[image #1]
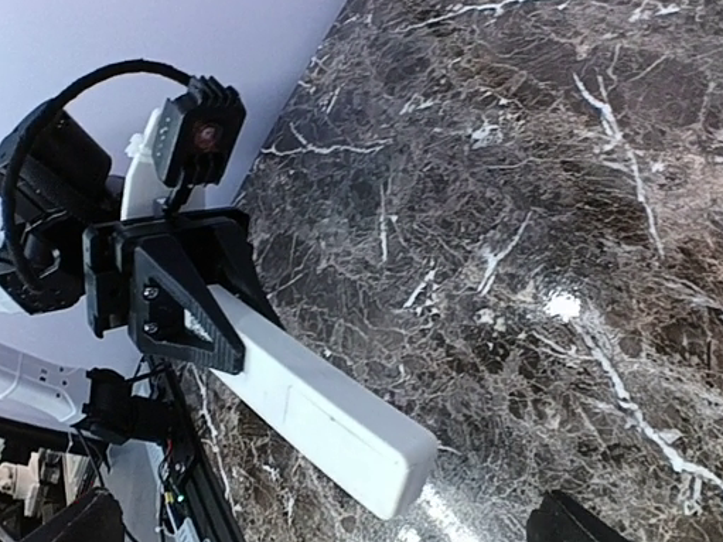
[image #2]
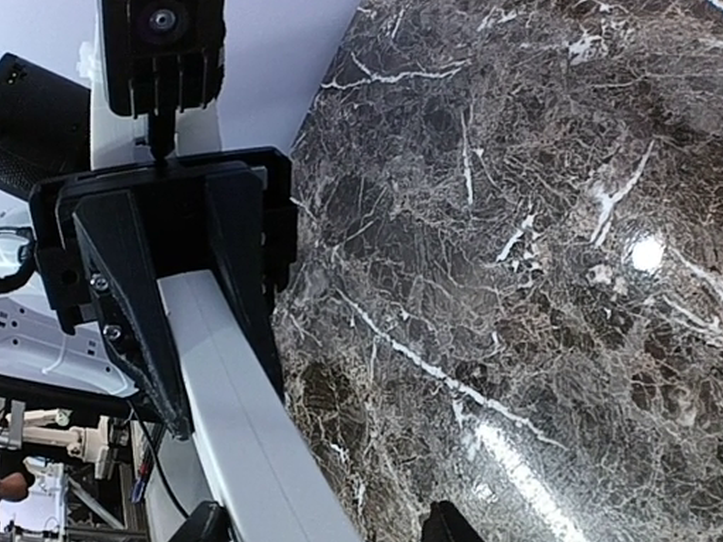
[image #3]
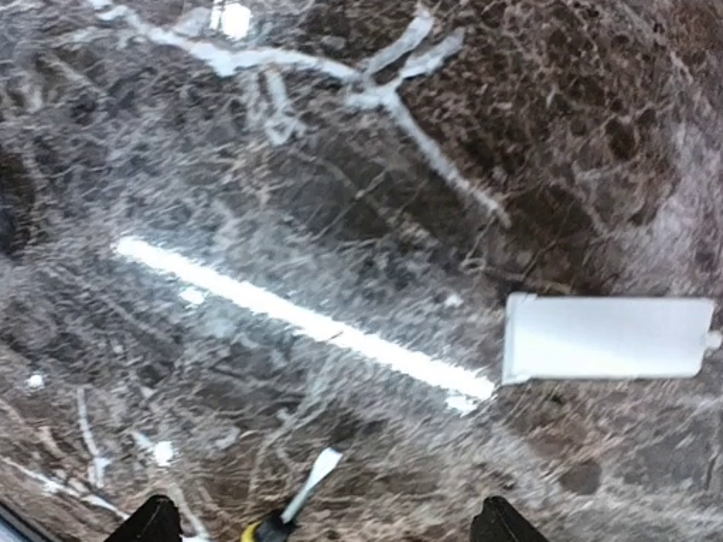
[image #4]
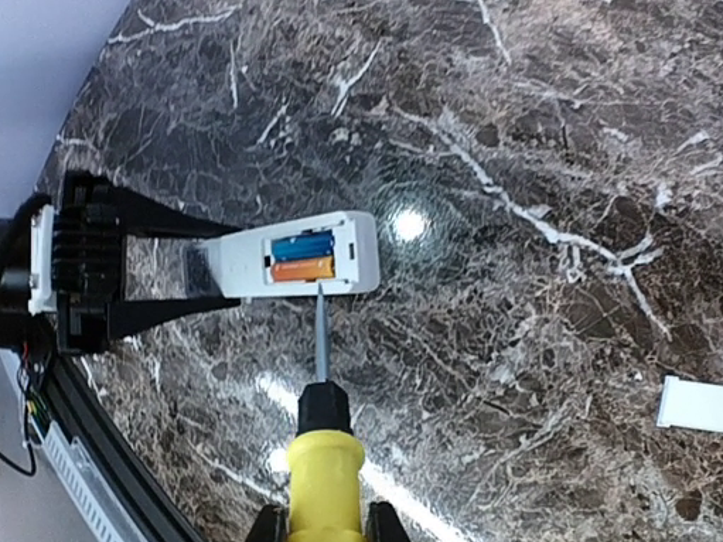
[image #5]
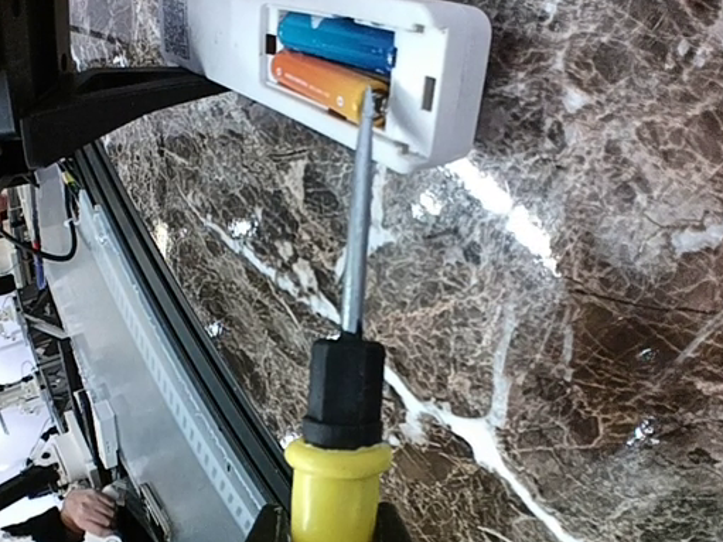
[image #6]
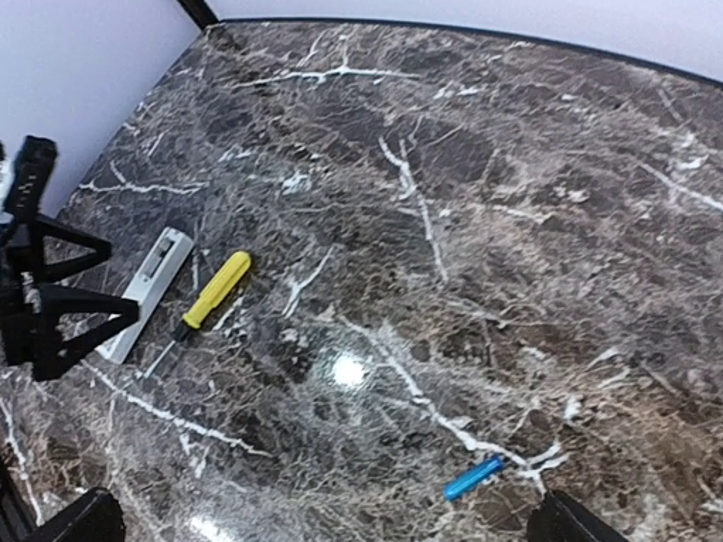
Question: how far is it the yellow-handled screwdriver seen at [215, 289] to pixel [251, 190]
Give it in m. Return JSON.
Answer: {"result_m": 0.119}

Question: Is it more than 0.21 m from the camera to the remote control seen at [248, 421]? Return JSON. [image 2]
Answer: {"result": false}

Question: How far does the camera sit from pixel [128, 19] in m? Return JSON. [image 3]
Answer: {"result_m": 0.126}

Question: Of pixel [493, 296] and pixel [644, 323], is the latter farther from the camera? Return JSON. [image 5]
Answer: {"result": false}

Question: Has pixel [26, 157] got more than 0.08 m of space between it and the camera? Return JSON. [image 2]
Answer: {"result": true}

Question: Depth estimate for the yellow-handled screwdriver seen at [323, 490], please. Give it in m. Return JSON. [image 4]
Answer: {"result_m": 0.093}

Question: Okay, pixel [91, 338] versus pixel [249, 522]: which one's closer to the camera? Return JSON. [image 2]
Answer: {"result": "pixel [249, 522]"}

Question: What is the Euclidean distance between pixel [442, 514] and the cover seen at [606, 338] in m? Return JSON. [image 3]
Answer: {"result_m": 0.087}

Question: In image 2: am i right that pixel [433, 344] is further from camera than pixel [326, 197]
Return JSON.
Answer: {"result": false}

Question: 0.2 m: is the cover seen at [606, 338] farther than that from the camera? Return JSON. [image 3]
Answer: {"result": false}

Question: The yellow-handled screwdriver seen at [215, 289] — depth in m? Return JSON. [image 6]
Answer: {"result_m": 0.422}

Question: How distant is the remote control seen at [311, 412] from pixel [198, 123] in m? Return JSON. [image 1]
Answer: {"result_m": 0.137}

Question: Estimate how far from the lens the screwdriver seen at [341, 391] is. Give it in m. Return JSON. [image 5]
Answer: {"result_m": 0.077}

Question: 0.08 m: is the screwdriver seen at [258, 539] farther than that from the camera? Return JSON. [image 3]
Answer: {"result": true}

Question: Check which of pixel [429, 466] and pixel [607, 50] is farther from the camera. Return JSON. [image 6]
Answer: {"result": "pixel [607, 50]"}

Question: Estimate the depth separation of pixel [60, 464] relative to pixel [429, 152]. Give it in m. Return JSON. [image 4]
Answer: {"result_m": 0.133}

